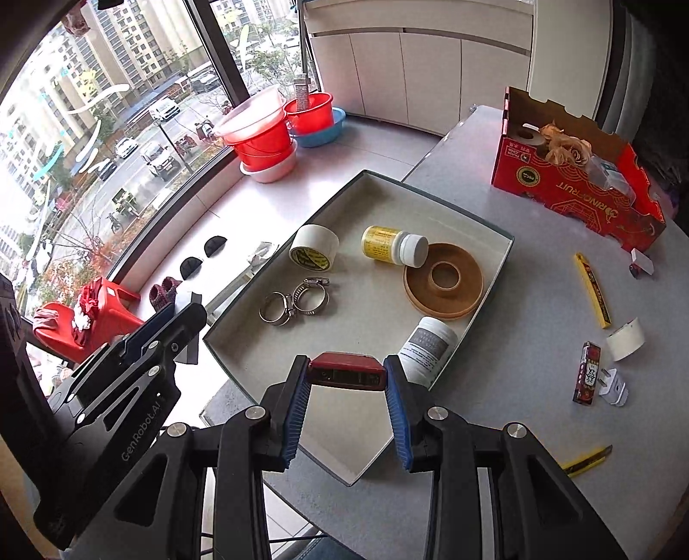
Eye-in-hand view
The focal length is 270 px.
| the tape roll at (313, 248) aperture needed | 4.5 centimeters |
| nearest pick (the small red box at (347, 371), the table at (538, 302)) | The small red box |
